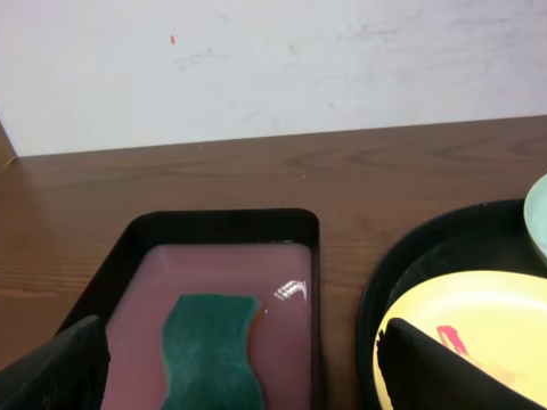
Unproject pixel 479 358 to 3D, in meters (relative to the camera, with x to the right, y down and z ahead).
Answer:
(0.135, 0.101, 0.254)

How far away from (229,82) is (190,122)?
0.308 ft

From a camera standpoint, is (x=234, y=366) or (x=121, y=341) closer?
(x=234, y=366)

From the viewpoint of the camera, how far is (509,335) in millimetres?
265

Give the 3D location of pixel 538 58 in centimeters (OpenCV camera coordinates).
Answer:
(36.0, -20.0, 53.0)

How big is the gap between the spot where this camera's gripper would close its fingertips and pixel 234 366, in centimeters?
16.0

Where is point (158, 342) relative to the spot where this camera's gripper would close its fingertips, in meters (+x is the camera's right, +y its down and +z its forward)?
(-0.083, 0.075, 0.192)

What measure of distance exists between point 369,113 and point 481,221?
10.69 inches

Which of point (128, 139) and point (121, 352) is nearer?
point (121, 352)

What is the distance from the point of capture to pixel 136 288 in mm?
337

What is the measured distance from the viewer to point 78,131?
61.5 cm

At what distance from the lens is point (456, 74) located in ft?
1.780

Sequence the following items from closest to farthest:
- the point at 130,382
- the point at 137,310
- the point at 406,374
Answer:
the point at 406,374 < the point at 130,382 < the point at 137,310

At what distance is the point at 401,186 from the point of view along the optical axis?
17.62 inches

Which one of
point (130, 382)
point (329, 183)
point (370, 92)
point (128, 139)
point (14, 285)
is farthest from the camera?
point (128, 139)

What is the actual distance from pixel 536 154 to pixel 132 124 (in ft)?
1.896

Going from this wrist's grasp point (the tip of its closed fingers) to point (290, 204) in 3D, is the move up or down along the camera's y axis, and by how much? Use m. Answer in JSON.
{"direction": "up", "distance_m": 0.035}

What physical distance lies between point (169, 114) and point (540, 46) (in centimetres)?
53.5

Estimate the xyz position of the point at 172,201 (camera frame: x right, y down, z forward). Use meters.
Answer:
(-0.130, -0.005, 0.469)

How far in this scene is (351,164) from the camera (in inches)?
19.85

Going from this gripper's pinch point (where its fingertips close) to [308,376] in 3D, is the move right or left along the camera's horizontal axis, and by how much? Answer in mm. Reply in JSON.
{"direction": "right", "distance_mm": 32}

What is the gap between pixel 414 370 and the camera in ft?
0.266

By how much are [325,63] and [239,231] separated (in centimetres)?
30.6

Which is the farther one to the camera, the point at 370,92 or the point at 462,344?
the point at 370,92

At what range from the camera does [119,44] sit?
1.753 ft

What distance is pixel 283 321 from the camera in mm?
295

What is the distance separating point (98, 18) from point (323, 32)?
32.4 centimetres
